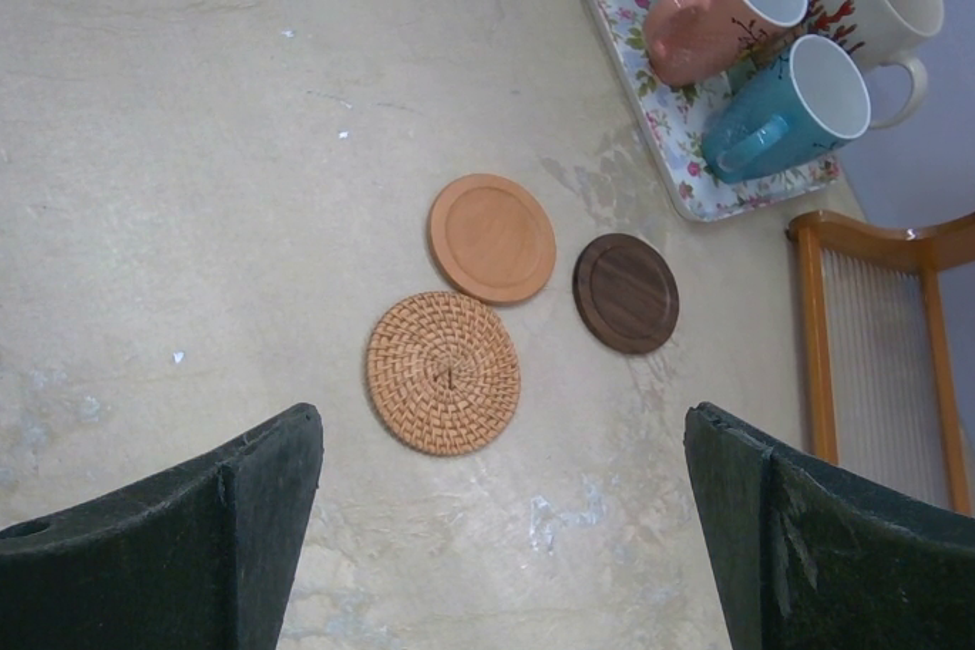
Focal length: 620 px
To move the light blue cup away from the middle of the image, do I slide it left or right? Right
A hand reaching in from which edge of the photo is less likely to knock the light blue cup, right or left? Left
